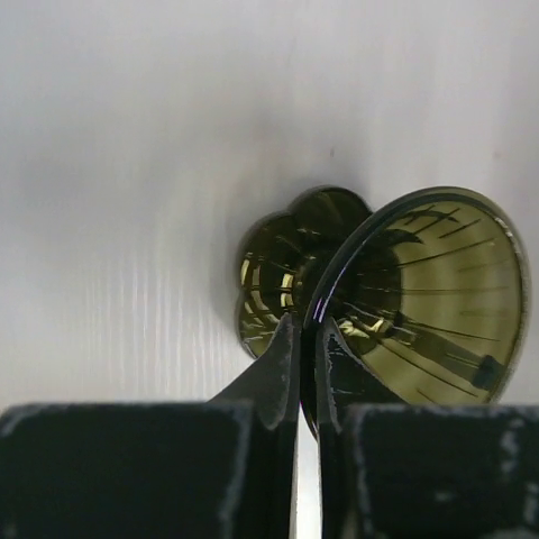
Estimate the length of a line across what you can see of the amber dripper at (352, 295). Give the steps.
Real span ≈ 12.4 cm
Opposite edges: (243, 295), (528, 295)
Span in the image = 528 − 243 = 285 px
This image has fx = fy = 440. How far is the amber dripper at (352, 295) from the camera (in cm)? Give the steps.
Depth = focal length × real span ÷ span in the image = 440 × 12.4 ÷ 285 = 19.1 cm
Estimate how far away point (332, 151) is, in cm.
20.7
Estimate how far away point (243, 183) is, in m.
0.194
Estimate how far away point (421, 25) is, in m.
0.207
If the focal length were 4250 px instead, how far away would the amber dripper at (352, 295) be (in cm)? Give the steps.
Depth = focal length × real span ÷ span in the image = 4250 × 12.4 ÷ 285 = 184.9 cm
